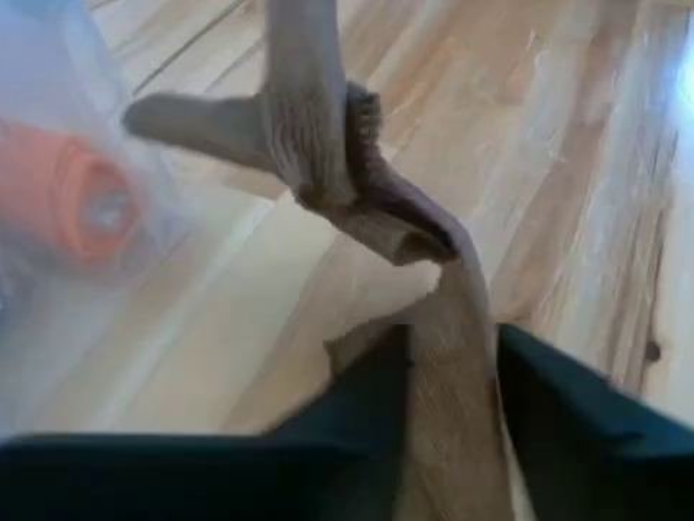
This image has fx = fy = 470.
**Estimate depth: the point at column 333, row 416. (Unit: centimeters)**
Roughly 6.4 centimeters.

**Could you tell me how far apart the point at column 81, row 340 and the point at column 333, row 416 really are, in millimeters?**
Roughly 169 millimeters.

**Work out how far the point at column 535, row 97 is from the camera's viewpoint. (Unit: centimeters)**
Roughly 24.3 centimeters.

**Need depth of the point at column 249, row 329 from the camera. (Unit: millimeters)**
Roughly 190 millimeters.

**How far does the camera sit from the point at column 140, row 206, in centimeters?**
Roughly 21.8 centimeters.

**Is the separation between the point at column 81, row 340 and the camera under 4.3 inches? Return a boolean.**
False

